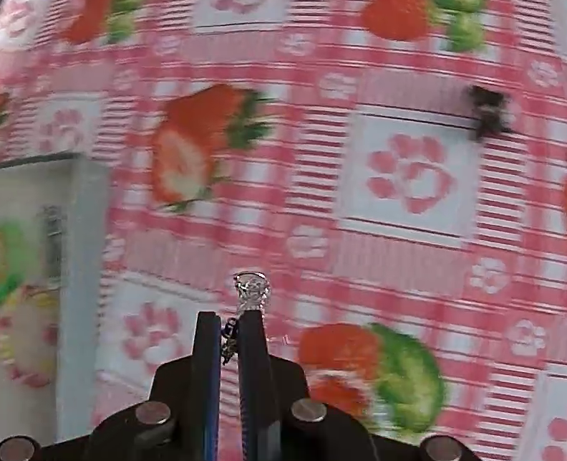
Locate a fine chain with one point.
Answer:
[252, 284]

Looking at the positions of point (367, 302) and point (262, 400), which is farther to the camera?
point (367, 302)

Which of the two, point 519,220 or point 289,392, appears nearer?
point 289,392

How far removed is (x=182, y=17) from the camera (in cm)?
29.5

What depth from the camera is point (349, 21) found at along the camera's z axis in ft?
0.848

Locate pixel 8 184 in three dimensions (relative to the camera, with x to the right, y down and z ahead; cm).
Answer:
(-21.8, -3.6, 30.0)

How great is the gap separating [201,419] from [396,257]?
167 millimetres

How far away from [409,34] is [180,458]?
25.7 centimetres

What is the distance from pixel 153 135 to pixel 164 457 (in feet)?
0.803

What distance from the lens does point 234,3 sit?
0.285m

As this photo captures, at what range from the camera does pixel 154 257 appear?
10.33 inches

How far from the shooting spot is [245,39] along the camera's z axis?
27.5 cm

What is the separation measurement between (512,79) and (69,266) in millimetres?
285

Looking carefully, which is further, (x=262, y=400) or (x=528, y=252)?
(x=528, y=252)

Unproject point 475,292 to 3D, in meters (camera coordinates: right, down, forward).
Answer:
(0.099, 0.032, 0.211)

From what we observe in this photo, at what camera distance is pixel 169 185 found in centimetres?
27.0

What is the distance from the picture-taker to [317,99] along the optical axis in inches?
9.98

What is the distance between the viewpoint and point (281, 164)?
252 millimetres
